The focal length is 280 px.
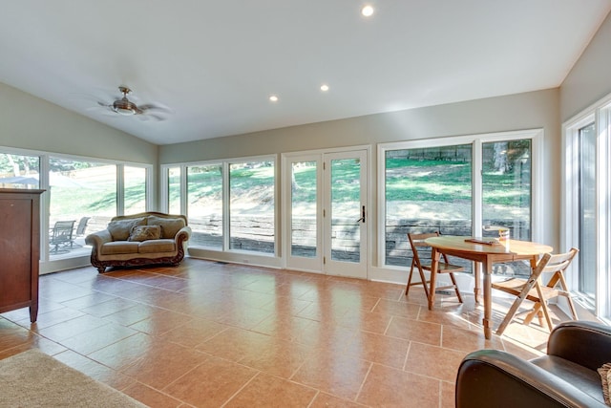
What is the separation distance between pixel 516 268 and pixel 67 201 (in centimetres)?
730

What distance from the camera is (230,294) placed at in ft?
12.0

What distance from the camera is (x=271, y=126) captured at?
5051mm

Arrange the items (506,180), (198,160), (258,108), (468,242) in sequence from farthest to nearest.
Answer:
(198,160) > (258,108) > (506,180) > (468,242)

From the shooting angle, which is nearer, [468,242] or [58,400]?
[58,400]

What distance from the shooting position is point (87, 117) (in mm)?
5297

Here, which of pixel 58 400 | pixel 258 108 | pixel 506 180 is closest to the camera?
pixel 58 400

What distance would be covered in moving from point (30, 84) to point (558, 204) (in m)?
7.45

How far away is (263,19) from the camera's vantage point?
2.58 metres

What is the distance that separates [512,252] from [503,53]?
195 centimetres

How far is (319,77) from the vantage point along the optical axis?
344 cm

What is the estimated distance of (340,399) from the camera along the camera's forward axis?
1725 millimetres

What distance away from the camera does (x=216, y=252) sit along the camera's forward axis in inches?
229

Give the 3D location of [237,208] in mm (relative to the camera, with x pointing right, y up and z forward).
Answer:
(-1389, -97, 5684)

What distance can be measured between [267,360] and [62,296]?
3184 millimetres

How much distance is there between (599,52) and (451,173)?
1.82m

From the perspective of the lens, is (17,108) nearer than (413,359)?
No

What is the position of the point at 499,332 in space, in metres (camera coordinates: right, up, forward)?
(1.74, -1.16, 2.50)

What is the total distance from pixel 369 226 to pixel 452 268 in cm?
139

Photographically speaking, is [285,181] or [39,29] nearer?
[39,29]

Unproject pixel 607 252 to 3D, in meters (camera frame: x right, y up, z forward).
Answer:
(2.63, -0.42, 2.43)

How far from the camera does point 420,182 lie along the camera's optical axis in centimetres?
411

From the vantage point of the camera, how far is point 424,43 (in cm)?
271
